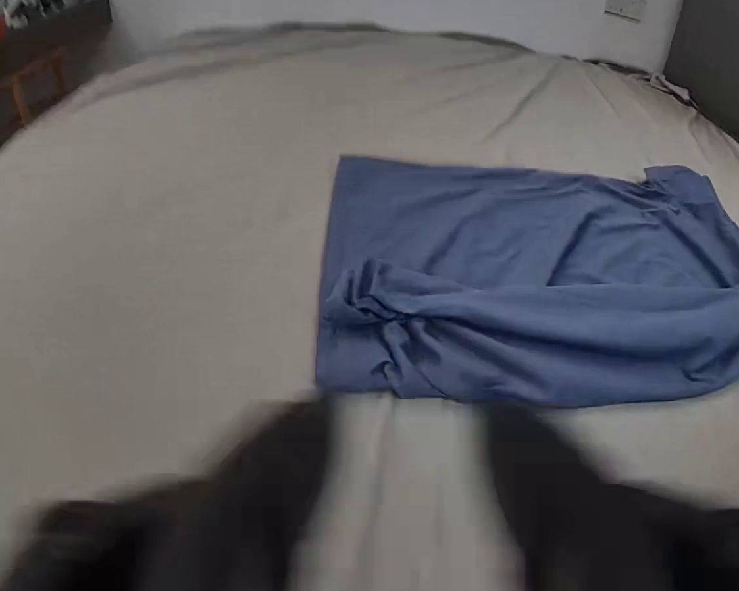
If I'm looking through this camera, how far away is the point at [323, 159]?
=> 47.9 cm.
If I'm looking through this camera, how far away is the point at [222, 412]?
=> 26.0 cm.
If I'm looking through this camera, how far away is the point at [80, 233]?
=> 37.4 cm.
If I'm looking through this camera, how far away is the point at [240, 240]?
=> 37.4 cm.
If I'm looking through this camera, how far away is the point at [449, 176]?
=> 45.5 cm.
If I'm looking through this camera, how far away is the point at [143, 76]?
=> 74.0 cm.
